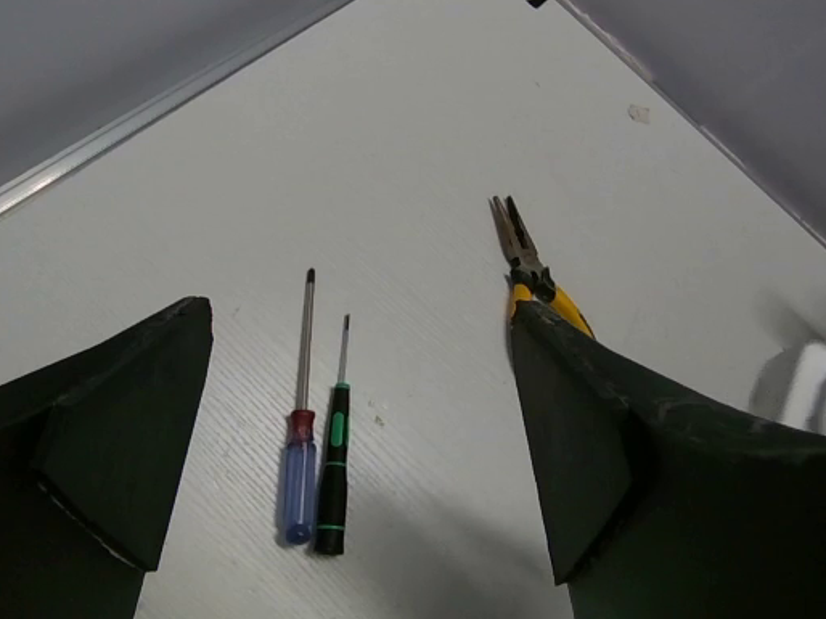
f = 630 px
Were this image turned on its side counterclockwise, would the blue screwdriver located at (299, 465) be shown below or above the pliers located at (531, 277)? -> below
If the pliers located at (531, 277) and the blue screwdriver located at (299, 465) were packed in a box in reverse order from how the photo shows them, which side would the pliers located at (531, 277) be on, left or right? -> left
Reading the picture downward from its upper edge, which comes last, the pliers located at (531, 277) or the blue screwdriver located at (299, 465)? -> the blue screwdriver
